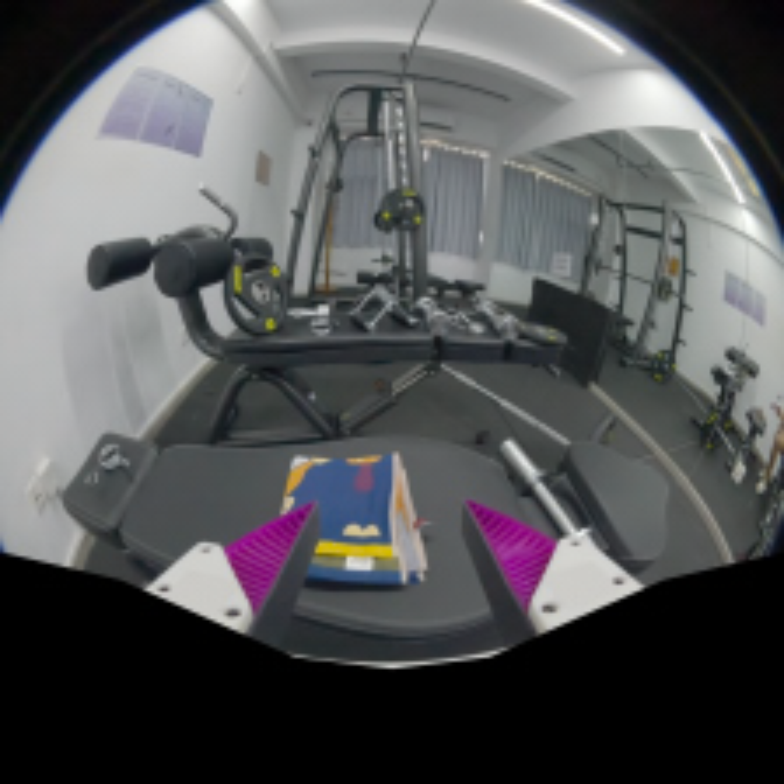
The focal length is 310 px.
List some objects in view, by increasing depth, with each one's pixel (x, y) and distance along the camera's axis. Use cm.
blue book: [369, 523], 36.9 cm
black weight bench: [197, 474], 43.5 cm
black weight bench: [190, 260], 53.5 cm
silver metal bar: [509, 449], 62.3 cm
black weight plate: [253, 288], 80.7 cm
gray curtain: [453, 183], 385.1 cm
gray curtain: [355, 208], 392.8 cm
gray curtain: [540, 218], 408.3 cm

